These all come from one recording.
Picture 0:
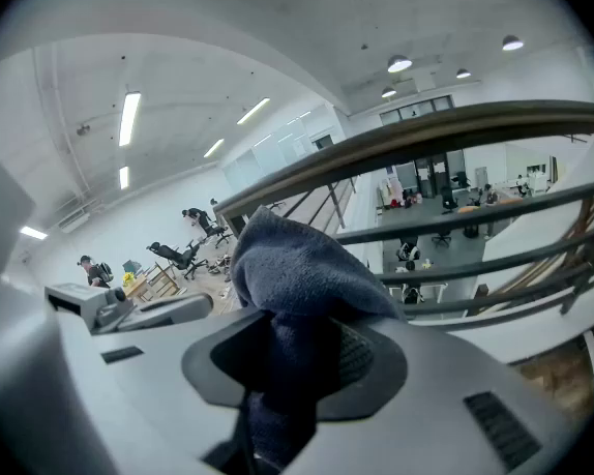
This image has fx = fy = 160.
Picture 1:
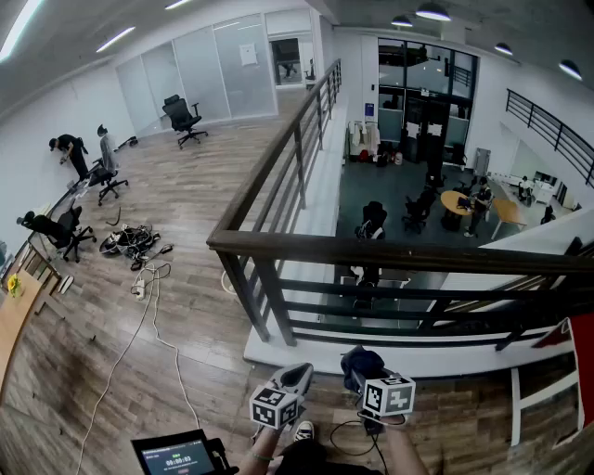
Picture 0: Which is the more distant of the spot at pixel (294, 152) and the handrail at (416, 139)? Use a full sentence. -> Of the spot at pixel (294, 152) and the handrail at (416, 139), the one sitting further away is the spot at pixel (294, 152).
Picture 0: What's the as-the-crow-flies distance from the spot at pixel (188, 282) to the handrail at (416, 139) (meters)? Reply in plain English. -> Straight-line distance, the spot at pixel (188, 282) to the handrail at (416, 139): 3.89 m.
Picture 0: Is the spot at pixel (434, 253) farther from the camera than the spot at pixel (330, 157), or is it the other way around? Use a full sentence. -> Comparing the spot at pixel (434, 253) with the spot at pixel (330, 157), the object at greater depth is the spot at pixel (434, 253).
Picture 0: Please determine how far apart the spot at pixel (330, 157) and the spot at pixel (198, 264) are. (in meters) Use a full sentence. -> distance from the spot at pixel (330, 157) to the spot at pixel (198, 264) is roughly 3.77 m
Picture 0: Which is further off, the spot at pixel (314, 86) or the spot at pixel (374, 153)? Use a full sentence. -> Comparing the spot at pixel (374, 153) and the spot at pixel (314, 86), the more distant object is the spot at pixel (314, 86).
